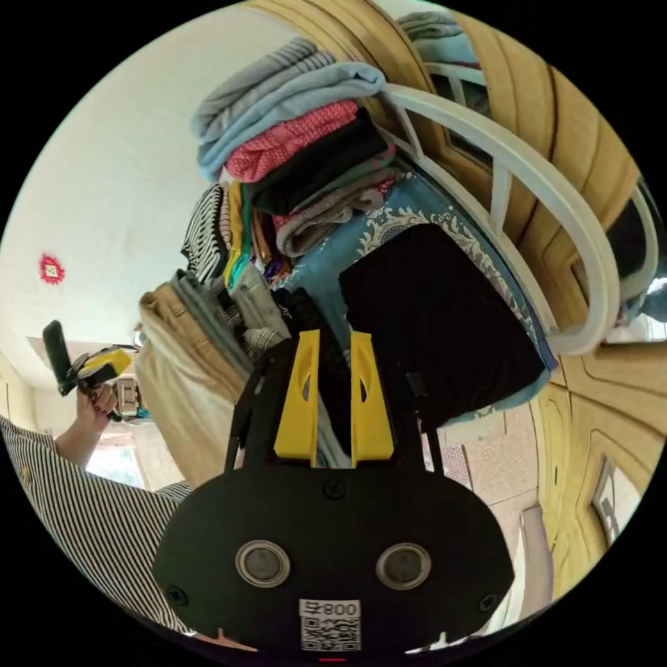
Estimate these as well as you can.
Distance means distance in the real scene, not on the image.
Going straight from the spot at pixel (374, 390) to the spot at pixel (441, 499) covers 5.1 centimeters.
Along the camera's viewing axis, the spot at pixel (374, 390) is 8.2 centimeters out.
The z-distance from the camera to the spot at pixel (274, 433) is 6.5 centimeters.
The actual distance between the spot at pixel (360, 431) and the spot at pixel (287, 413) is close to 2.9 centimeters.
